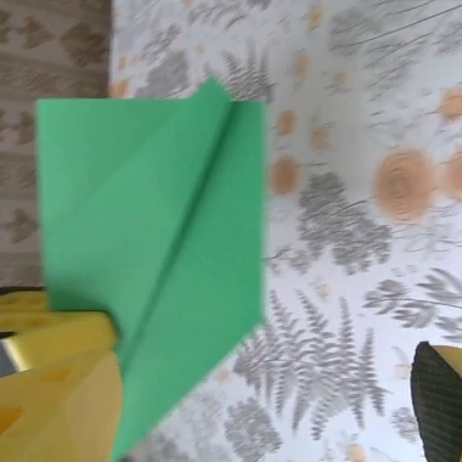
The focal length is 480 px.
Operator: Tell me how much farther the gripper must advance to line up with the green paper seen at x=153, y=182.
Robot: 10.4 centimetres.
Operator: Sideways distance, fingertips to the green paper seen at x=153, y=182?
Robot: Left by 4.4 centimetres.
